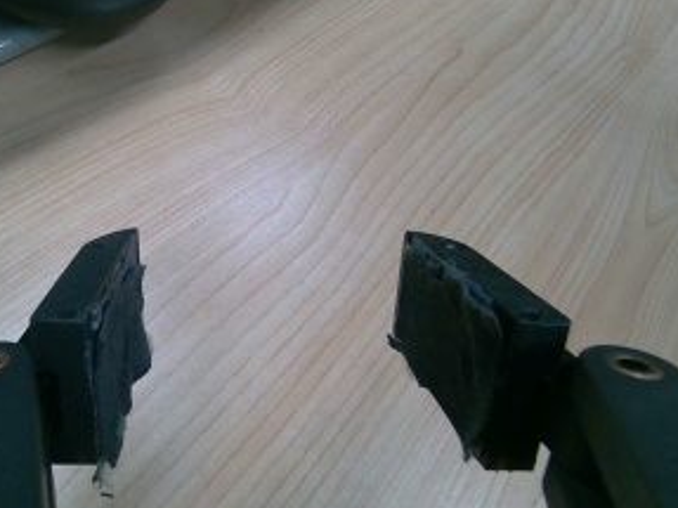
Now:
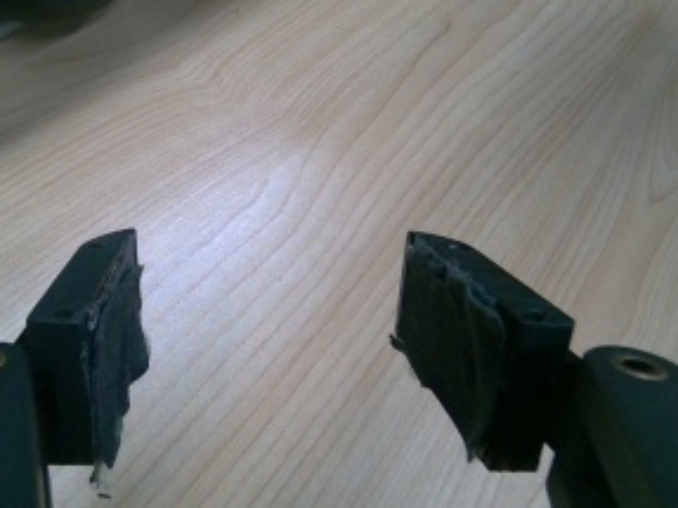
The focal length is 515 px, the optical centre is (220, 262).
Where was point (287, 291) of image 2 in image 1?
[307, 295]
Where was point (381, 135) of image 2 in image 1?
[396, 152]
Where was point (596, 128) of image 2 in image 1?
[597, 154]
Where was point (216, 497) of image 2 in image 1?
[240, 486]
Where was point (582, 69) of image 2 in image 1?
[584, 98]
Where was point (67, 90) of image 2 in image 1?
[102, 97]
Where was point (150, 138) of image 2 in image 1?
[179, 145]
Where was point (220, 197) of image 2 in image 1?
[246, 203]
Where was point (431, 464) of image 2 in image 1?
[441, 463]
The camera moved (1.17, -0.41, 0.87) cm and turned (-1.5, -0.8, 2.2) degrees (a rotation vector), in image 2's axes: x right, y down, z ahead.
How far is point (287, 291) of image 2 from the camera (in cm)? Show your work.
In image 1: (307, 295)
Lens distortion: small
With the camera's turn undone = (307, 295) rotated by (1.5, 0.8, -2.2) degrees = (315, 278)
Shift in x = 315 - 287 = 28 px
Pixels from centre = 315 - 220 = 95 px
Depth = (focal length * move right - pixels from centre * move ahead) / shift = (515 * 1.17 - 95 * 0.87) / 28 = (602.55 - 82.65) / 28 = 519.9 / 28 = 18.6 cm
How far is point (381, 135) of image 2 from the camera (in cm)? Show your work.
In image 1: (396, 152)
Lens distortion: small
With the camera's turn undone = (396, 152) rotated by (1.5, 0.8, -2.2) degrees = (401, 130)
Shift in x = 401 - 381 = 20 px
Pixels from centre = 401 - 220 = 181 px
Depth = (focal length * move right - pixels from centre * move ahead) / shift = (515 * 1.17 - 181 * 0.87) / 20 = (602.55 - 157.47) / 20 = 445.08 / 20 = 22.3 cm
